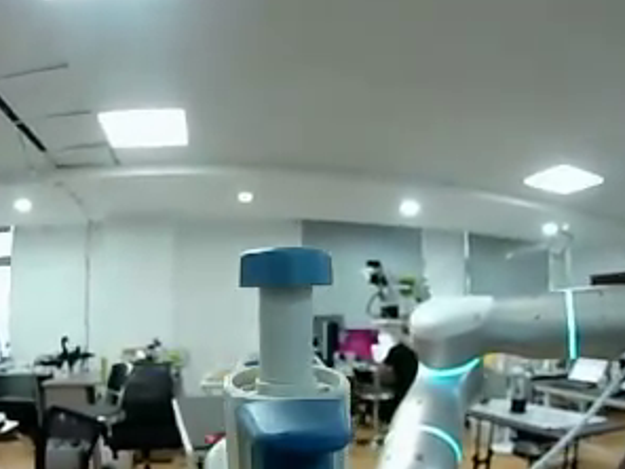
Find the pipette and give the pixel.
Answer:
(286, 432)

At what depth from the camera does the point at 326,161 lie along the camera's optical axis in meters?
3.99

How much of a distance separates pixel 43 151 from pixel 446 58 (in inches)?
115.29

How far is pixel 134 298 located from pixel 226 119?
284.6cm

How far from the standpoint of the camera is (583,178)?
381.3 cm

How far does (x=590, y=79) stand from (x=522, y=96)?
48.8cm

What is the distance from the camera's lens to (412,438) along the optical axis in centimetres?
47.7

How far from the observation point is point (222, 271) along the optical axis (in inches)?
209.20

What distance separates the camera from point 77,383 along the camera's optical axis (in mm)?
3300

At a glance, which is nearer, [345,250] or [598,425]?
[598,425]

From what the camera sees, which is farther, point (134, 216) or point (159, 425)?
point (134, 216)

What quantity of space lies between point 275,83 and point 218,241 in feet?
10.09

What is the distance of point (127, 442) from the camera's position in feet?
7.99

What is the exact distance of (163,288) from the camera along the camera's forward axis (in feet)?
16.58

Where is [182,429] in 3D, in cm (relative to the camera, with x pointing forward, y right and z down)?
(188.6, -61.0, 89.6)

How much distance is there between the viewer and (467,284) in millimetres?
6138

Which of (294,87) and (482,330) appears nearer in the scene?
(482,330)

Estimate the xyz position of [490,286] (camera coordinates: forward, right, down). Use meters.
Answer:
(6.238, 2.629, 0.658)
